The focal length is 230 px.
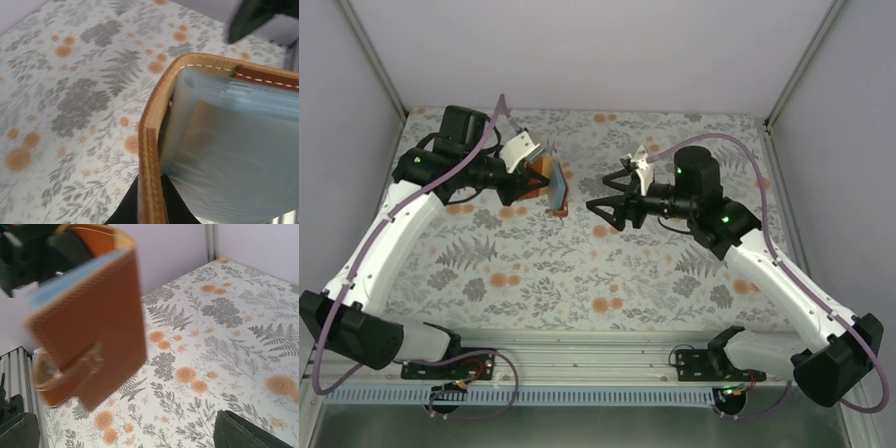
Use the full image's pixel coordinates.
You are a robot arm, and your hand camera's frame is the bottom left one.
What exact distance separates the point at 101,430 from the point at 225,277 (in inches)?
22.55

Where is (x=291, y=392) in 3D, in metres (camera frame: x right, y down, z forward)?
(0.248, 0.100, 0.430)

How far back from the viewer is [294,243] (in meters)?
0.599

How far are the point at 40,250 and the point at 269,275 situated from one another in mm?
690

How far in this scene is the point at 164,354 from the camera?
1.827 feet

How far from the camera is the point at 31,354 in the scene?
2.292ft

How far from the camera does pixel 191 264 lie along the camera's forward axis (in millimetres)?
845

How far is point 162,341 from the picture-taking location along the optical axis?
1.941 feet

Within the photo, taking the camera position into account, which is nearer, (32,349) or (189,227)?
(32,349)

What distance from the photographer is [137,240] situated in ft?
2.311

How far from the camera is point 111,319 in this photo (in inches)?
5.04

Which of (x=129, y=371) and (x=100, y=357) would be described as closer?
(x=100, y=357)

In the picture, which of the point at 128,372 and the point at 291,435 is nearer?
the point at 128,372

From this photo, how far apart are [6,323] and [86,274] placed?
0.661m

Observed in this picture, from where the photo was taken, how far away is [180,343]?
22.58 inches

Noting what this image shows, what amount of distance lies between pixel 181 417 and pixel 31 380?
1.336 feet

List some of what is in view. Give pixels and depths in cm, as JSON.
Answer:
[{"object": "card holder", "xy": [94, 329], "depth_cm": 11.9}]

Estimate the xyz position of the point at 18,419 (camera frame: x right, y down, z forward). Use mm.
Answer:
(-47, 30, 78)
